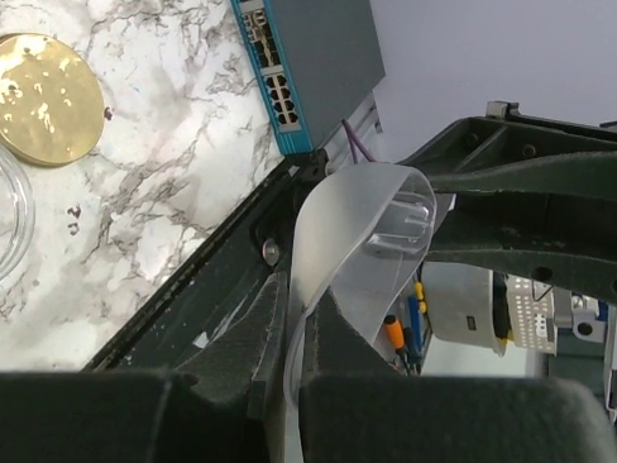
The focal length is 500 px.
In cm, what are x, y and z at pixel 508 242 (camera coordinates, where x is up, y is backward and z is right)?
(-0.5, -22.3, 9.2)

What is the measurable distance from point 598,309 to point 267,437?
1037 millimetres

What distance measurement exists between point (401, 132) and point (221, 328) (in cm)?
50.7

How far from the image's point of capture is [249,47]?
1.731 ft

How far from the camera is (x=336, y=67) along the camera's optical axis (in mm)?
623

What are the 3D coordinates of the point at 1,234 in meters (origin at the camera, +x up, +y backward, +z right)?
(-0.002, -0.304, -0.186)

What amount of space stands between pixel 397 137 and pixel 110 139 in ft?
1.877

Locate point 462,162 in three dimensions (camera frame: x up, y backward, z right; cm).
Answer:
(3.1, -22.2, 7.0)

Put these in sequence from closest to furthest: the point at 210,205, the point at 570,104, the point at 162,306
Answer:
the point at 162,306, the point at 210,205, the point at 570,104

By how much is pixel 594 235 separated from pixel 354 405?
0.761 ft

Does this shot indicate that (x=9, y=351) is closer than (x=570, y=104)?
Yes

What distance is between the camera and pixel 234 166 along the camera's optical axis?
50.8 centimetres

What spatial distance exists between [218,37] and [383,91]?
1.286 ft

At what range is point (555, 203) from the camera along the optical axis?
0.233m

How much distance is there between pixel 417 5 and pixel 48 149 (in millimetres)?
591

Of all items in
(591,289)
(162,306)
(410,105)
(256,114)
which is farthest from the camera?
(410,105)

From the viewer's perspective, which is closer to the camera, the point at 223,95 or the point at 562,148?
the point at 562,148

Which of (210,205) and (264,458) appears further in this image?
(210,205)

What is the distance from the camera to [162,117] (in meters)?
0.422

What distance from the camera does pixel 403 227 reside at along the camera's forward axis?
7.75 inches

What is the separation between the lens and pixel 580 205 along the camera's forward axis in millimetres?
225

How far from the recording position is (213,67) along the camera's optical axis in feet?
1.578

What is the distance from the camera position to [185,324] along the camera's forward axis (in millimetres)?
440
